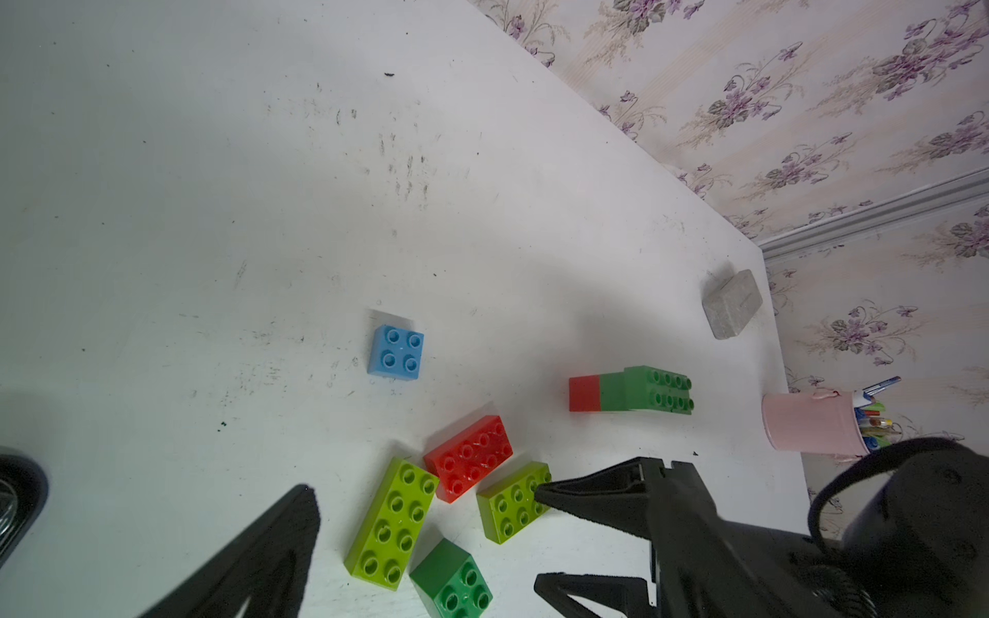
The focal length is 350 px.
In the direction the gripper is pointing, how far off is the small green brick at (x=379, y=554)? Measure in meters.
0.062 meters
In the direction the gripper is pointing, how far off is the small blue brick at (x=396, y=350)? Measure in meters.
0.142 meters
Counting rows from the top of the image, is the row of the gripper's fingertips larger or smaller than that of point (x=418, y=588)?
Smaller
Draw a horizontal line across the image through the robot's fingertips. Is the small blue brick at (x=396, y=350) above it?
Yes
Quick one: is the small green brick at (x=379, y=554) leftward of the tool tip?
Yes
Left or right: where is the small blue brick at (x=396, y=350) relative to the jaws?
Left
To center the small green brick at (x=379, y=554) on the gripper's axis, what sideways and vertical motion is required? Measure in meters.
Left 0.067 meters; down 0.134 meters
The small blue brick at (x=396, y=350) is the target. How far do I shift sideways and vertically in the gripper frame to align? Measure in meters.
Left 0.065 meters; down 0.050 meters
